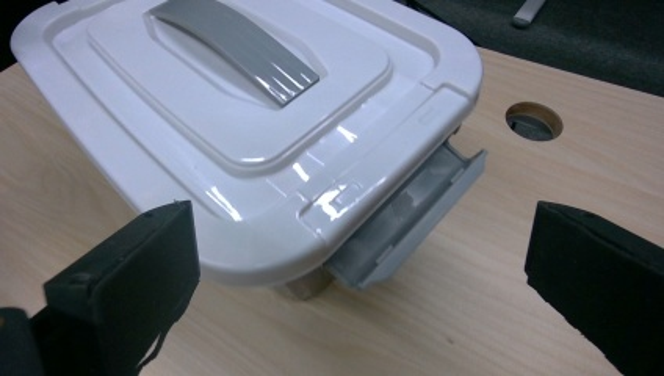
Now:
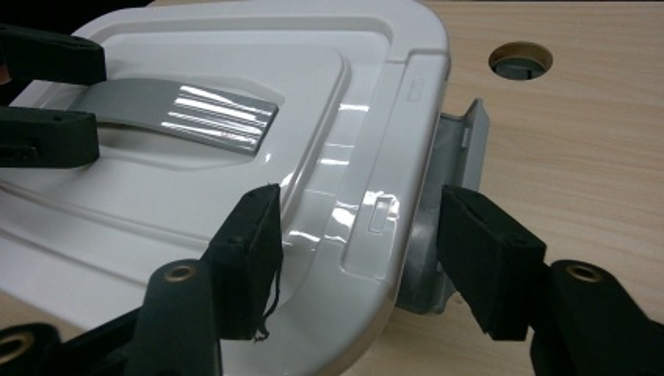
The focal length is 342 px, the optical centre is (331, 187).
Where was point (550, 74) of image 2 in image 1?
[558, 141]
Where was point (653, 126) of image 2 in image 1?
[638, 211]
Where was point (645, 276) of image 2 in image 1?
hidden
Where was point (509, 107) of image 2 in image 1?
[518, 163]
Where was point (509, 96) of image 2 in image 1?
[519, 152]
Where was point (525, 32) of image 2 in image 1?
[542, 95]
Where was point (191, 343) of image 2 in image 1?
on the gripper
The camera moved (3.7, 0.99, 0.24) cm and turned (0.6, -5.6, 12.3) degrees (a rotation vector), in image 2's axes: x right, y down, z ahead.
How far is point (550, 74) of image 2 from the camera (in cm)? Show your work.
In image 1: (558, 141)
Lens distortion: small
With the camera's turn undone = (558, 141) rotated by (-0.6, 5.6, -12.3) degrees = (593, 87)
Disparity in x = 593 − 550 = 43 px
Pixels from centre = 593 − 331 = 262 px
Depth = (focal length × move right − pixels from centre × move ahead) / disparity = (342 × 3.7 − 262 × 0.24) / 43 = (1265.4 − 62.88) / 43 = 1202.52 / 43 = 28.0 cm
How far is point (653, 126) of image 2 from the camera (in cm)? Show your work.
In image 1: (638, 211)
Lens distortion: small
With the camera's turn undone = (638, 211) rotated by (-0.6, 5.6, -12.3) degrees = (702, 141)
Disparity in x = 702 − 653 = 49 px
Pixels from centre = 702 − 331 = 371 px
Depth = (focal length × move right − pixels from centre × move ahead) / disparity = (342 × 3.7 − 371 × 0.24) / 49 = (1265.4 − 89.04) / 49 = 1176.36 / 49 = 24.0 cm
